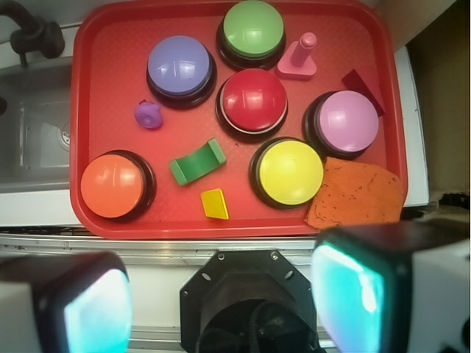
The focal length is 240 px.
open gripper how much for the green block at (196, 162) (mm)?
30 millimeters
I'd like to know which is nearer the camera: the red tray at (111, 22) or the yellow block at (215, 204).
The yellow block
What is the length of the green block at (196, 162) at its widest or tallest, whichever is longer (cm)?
6.1 centimeters
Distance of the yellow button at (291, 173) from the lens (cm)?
26.4 centimeters
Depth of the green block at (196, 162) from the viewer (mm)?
288 millimeters
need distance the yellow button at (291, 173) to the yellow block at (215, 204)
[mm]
89 millimeters
